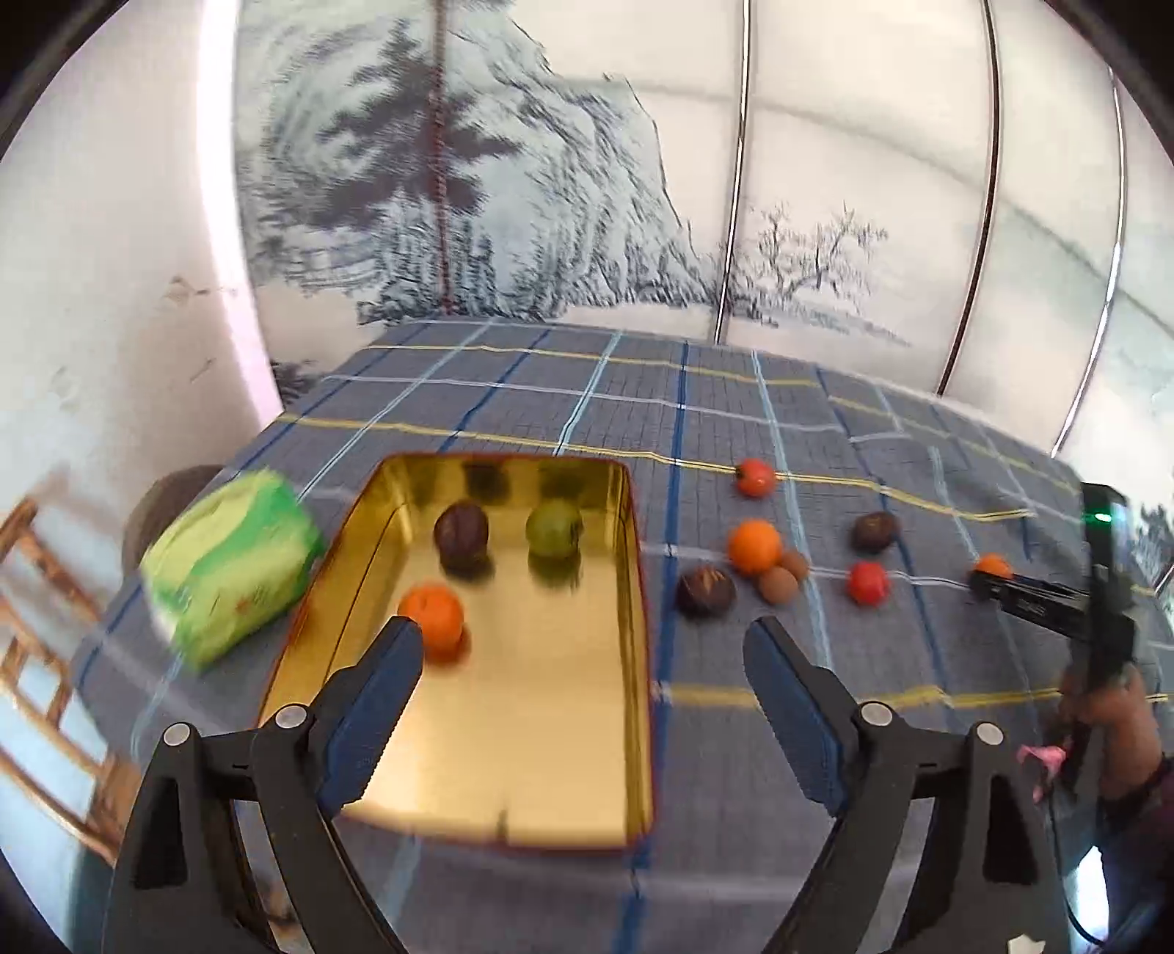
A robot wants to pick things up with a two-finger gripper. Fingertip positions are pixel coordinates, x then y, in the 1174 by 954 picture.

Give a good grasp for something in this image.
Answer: [[510, 543], [599, 542]]

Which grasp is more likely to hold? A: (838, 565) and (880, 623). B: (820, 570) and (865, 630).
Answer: A

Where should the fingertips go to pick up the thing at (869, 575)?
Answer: [[824, 572], [900, 611]]

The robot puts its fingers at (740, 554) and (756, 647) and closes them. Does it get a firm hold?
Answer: No

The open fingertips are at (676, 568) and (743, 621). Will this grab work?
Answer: Yes

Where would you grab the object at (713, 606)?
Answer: [[693, 555], [717, 651]]

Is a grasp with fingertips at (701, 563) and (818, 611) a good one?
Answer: No

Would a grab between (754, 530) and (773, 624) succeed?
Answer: Yes

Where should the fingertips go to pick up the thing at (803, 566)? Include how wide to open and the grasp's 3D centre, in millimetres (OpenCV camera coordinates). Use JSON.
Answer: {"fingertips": [[718, 541], [809, 594]], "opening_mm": 75, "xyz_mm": [123, 47, 290]}

